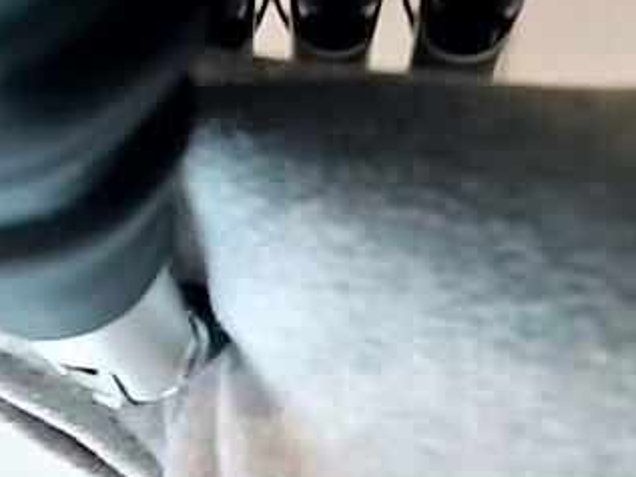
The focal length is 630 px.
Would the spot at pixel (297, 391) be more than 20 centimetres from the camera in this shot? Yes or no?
No
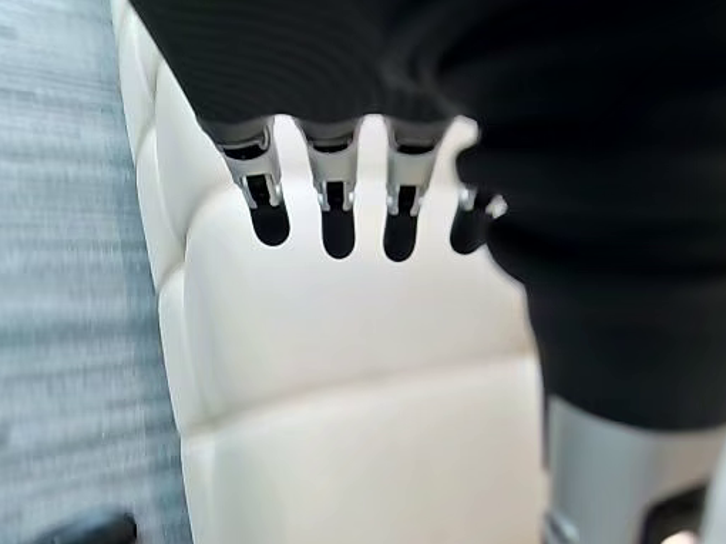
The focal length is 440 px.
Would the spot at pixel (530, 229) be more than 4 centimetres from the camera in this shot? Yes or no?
Yes
